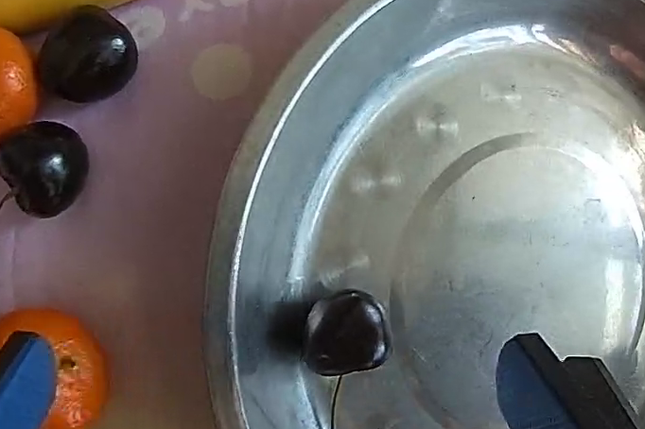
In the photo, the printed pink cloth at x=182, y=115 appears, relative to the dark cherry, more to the left.
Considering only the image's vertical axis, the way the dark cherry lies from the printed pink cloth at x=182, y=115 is down.
